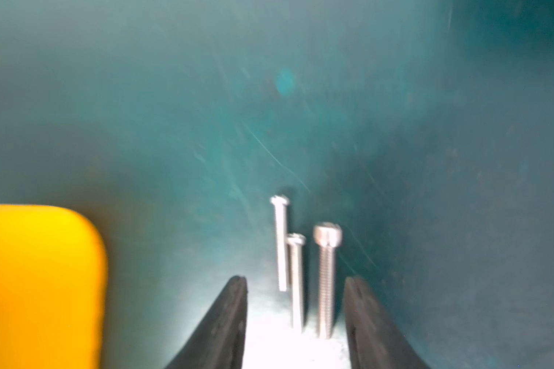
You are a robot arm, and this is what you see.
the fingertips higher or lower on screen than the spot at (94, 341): higher
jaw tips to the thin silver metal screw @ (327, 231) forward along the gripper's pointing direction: 3.1 centimeters
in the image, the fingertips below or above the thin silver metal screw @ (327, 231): below
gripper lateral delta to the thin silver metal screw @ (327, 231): right 2.1 centimeters
